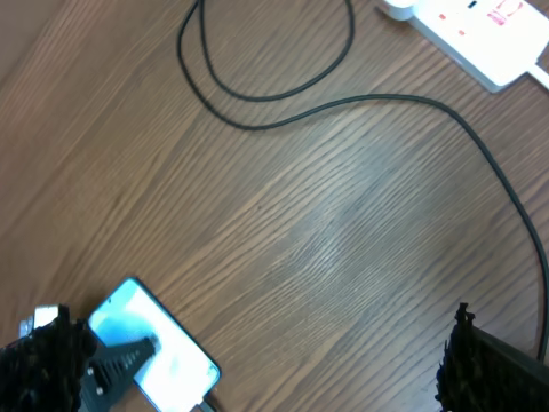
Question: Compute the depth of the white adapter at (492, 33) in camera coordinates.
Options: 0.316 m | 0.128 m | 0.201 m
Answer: 0.316 m

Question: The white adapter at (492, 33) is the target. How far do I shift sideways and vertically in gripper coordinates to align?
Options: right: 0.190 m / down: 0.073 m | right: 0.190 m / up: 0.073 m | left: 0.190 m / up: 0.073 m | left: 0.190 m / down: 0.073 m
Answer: right: 0.190 m / up: 0.073 m

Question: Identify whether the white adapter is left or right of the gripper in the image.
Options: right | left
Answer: right

